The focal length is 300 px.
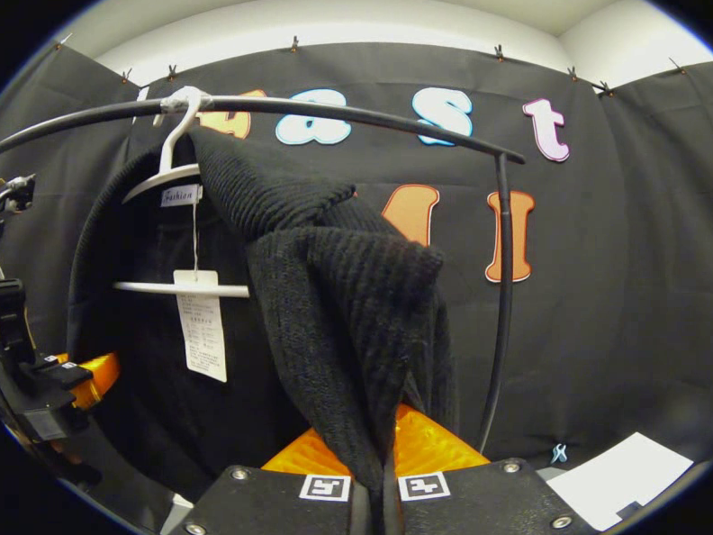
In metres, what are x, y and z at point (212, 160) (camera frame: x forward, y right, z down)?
(0.135, -0.080, -0.066)

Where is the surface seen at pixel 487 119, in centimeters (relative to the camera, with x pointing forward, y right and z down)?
(80.0, 45.0, -58.2)

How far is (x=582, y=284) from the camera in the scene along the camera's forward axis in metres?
0.811

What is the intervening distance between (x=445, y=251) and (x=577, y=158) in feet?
2.346

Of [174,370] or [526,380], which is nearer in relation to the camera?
[174,370]

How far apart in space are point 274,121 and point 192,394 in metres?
0.966

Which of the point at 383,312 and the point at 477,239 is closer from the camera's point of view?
the point at 383,312

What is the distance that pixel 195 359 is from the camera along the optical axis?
200mm

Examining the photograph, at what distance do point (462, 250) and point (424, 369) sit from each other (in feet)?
2.503

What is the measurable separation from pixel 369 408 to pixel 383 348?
0.097ft

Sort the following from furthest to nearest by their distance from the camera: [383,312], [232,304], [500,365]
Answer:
[500,365]
[232,304]
[383,312]

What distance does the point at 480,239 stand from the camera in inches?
32.57

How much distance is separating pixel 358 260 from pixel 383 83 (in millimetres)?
1037

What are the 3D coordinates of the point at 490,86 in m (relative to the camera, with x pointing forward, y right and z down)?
(0.790, 0.496, -0.774)

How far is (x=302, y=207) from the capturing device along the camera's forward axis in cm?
11.4

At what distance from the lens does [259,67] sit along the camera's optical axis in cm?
85.2

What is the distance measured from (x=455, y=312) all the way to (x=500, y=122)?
0.767m

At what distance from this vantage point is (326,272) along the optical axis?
0.101 m

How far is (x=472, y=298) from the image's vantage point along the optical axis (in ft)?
2.763

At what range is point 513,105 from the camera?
78.8 centimetres

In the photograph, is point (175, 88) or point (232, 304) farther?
point (175, 88)

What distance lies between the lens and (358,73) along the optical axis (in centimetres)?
82.8

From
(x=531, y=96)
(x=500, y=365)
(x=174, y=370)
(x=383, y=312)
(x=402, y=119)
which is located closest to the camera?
(x=383, y=312)
